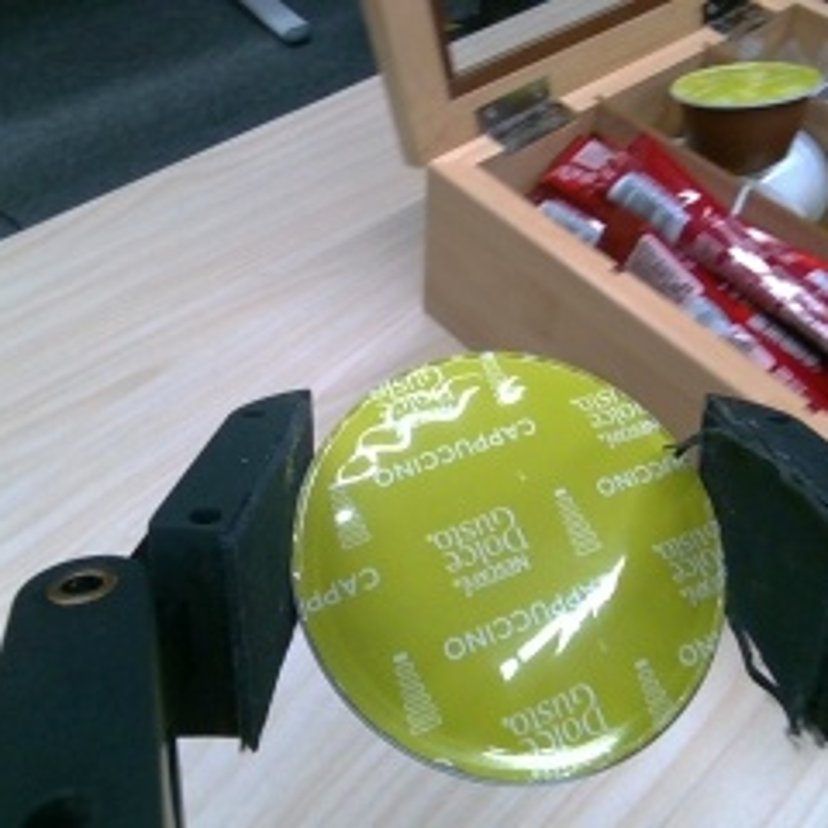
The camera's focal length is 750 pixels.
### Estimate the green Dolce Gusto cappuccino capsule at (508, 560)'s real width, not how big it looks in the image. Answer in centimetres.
5 centimetres

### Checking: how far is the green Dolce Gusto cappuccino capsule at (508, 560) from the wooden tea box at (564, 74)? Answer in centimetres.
25 centimetres

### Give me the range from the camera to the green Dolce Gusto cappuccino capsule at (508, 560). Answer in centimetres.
8 centimetres

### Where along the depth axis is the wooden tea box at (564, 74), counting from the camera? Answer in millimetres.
288 millimetres

